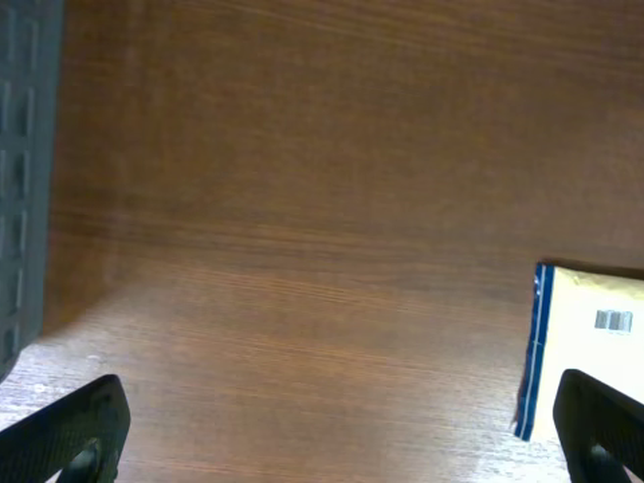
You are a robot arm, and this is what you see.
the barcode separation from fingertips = 29.2 cm
